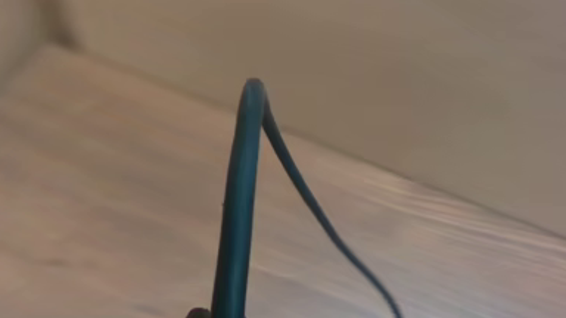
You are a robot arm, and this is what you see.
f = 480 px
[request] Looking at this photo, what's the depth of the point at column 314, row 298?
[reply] Looks like 18.7 in.
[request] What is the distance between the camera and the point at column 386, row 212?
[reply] Approximately 21.2 in.
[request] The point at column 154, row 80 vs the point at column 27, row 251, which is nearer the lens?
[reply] The point at column 27, row 251 is nearer the lens.
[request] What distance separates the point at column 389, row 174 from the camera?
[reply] The camera is 22.4 in from the point at column 389, row 174.
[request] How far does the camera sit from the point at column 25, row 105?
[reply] Roughly 22.4 in.
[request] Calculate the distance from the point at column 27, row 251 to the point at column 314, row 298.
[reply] About 11.7 in, straight-line.
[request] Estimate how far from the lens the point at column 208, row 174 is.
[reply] About 21.4 in.
